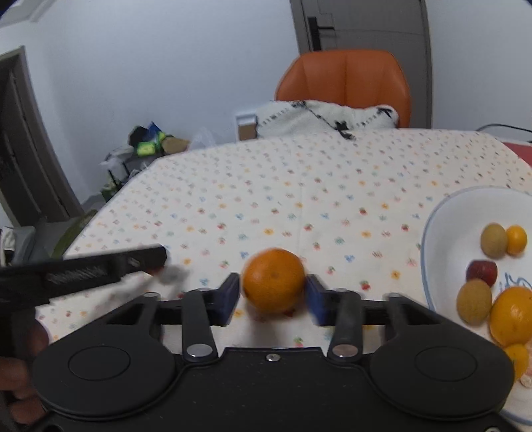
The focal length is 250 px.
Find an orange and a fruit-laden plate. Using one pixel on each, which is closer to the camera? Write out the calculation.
Orange: at (274, 275), depth ≈ 13.3 cm
Fruit-laden plate: at (455, 225), depth ≈ 15.9 cm
Depths: 13.3 < 15.9
Closer: orange
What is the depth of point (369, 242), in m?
0.20
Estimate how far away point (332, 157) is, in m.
0.34
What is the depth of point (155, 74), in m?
1.44
